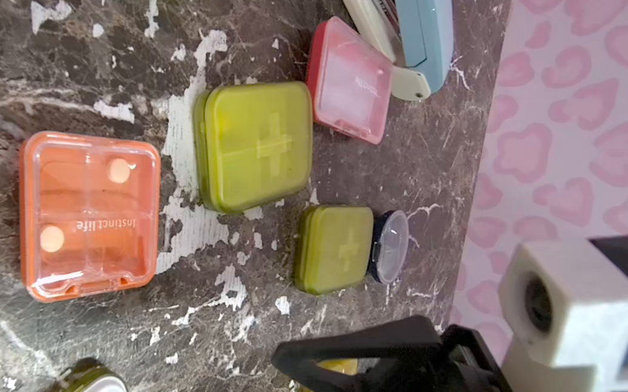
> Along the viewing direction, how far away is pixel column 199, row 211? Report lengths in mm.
approx. 249 millimeters
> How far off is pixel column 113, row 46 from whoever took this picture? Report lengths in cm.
approx. 19.0 centimeters
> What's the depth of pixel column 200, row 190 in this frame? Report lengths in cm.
approx. 24.7 centimeters
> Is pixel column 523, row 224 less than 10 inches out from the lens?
no
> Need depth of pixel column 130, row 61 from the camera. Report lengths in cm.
approx. 19.9 centimeters
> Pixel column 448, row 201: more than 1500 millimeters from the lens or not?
no
